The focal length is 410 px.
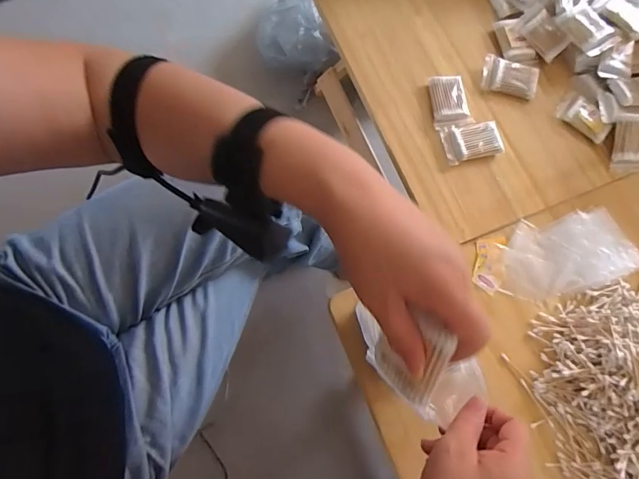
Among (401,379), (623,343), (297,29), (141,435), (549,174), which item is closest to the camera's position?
(401,379)

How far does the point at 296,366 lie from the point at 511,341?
62.9 cm

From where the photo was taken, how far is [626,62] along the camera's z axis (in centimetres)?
67.9

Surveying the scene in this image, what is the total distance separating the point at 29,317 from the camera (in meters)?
0.42

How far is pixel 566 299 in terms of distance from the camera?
609mm

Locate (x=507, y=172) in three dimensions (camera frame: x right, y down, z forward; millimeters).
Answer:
(303, -108, 652)

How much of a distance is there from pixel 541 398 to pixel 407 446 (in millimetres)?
209

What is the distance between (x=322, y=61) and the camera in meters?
1.17

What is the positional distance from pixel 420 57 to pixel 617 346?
52.9cm

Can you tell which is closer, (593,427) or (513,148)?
(593,427)

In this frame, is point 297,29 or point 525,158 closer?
point 525,158

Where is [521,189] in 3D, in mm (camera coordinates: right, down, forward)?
(326, -81, 654)

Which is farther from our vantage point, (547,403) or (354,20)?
(354,20)

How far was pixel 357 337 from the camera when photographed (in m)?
0.57

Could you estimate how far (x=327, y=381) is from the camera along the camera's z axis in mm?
1057

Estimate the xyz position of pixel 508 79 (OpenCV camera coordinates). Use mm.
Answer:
(318, -270, 683)

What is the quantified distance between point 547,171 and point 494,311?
25.7cm

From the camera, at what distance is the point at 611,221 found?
0.63 m

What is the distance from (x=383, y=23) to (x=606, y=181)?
1.513 feet

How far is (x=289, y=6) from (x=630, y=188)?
3.199 feet

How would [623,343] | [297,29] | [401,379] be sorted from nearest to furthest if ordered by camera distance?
[401,379] < [623,343] < [297,29]

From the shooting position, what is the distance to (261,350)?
1099 mm

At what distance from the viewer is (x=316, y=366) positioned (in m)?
1.08
